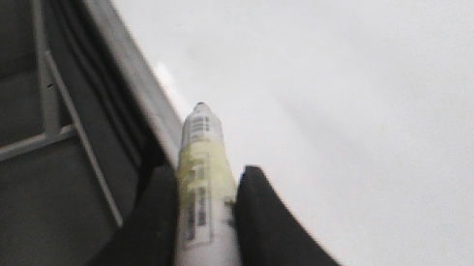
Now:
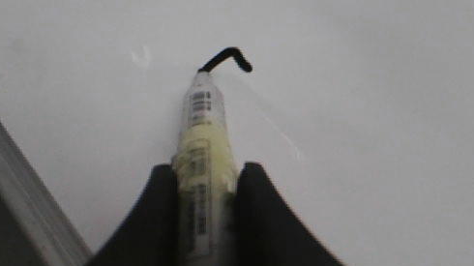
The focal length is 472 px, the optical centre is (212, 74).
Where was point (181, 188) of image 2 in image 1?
on the gripper
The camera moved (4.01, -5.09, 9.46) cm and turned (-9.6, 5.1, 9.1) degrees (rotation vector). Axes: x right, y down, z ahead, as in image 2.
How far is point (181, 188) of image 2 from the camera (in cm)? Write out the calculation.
In image 1: it moves with the camera, so can't triangulate
Estimated depth ≈ 10.3 cm
